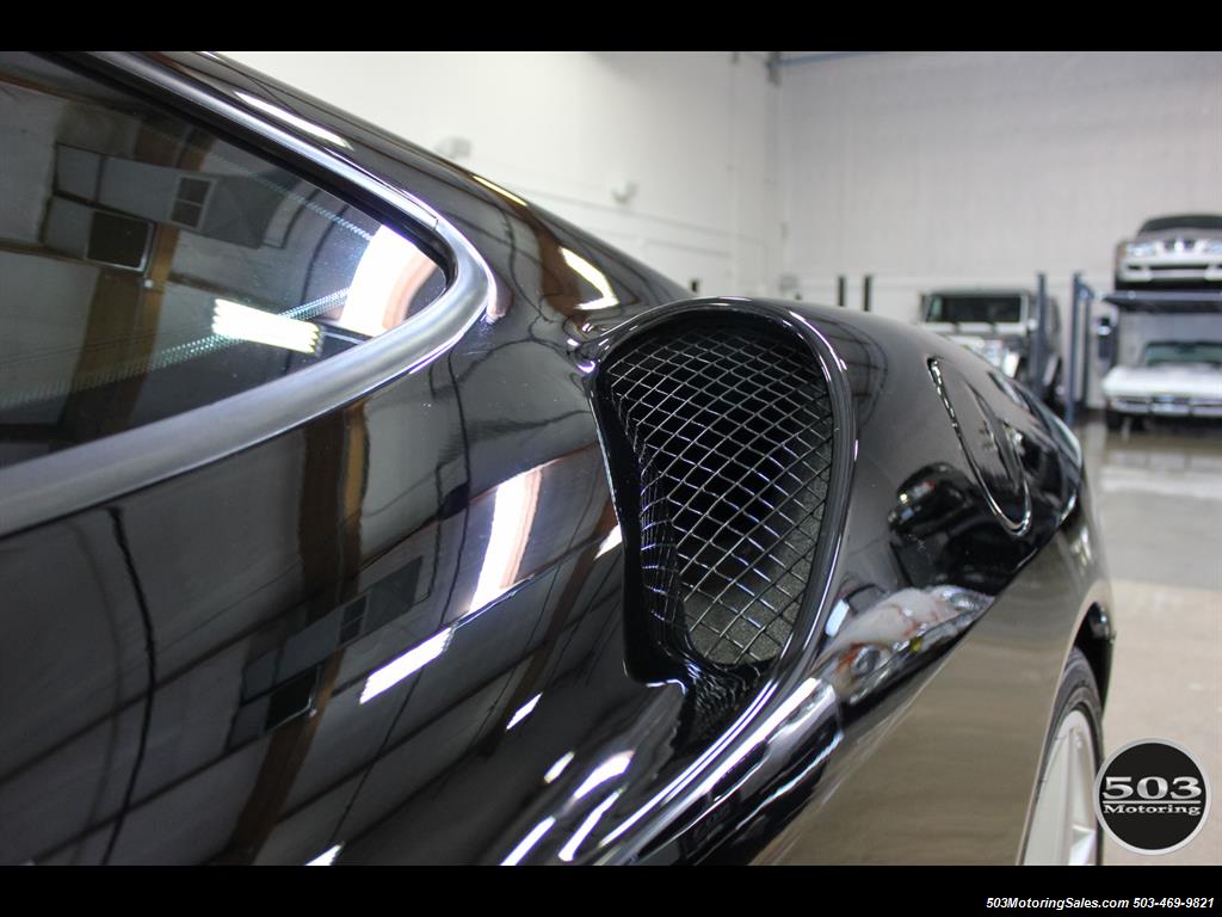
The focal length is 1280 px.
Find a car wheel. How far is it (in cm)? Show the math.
Position in the image: (1069, 776)
Opposite edges: (1060, 865), (1081, 654)
Size in pixels = √((1081 - 1060)² + (865 - 654)²) = 212 px
Actual size ≈ 40.0 cm
Depth = focal length × actual size / size in pixels = 1280 × 40.0 / 212 = 241.5 cm
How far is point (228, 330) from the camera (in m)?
2.15
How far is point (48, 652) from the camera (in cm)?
199.3
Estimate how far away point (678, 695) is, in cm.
211.4
